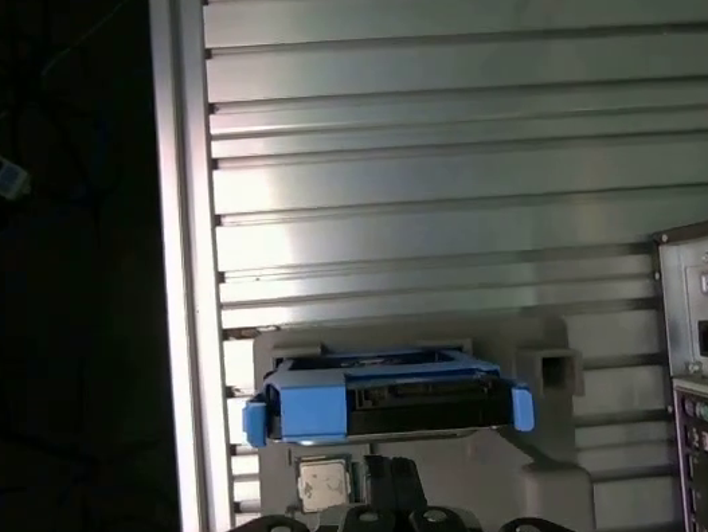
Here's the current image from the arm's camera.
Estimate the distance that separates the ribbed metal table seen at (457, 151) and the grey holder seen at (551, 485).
23.5 cm
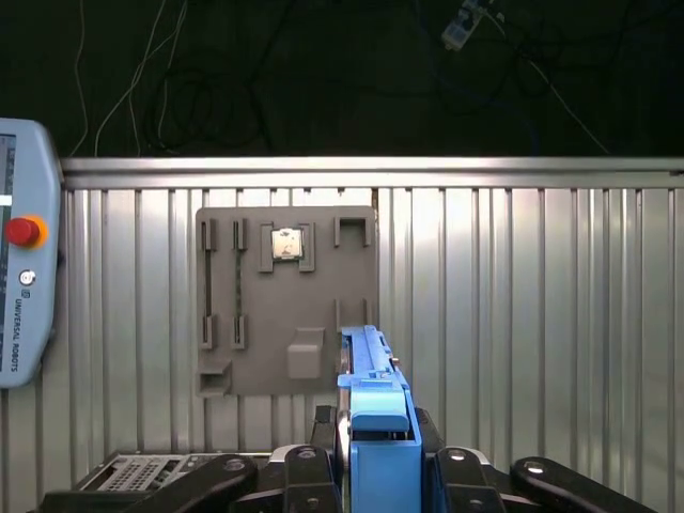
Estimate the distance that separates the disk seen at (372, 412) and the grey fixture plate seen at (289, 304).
36.7 cm
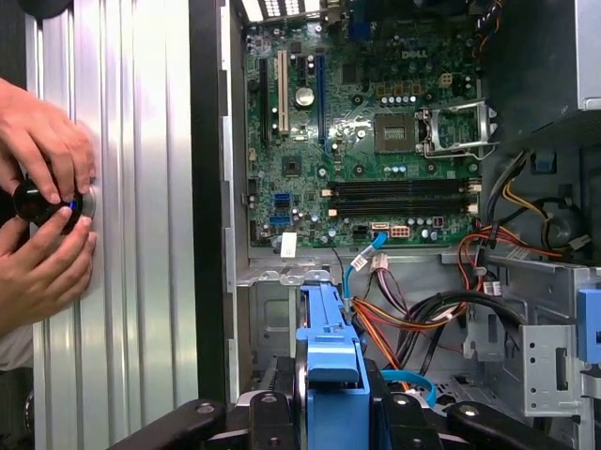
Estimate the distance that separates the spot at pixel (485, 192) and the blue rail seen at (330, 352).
33.5 cm
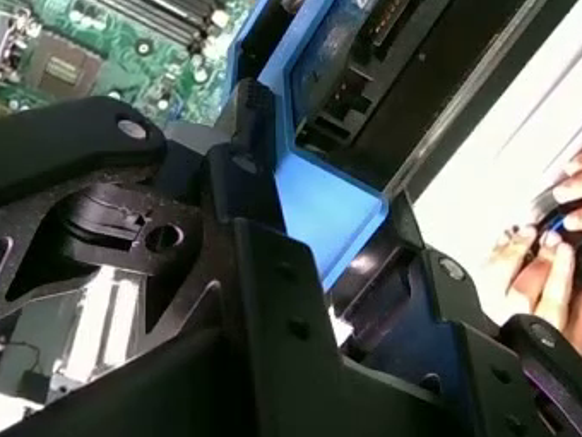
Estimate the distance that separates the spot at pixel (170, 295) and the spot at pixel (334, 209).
3.9 cm
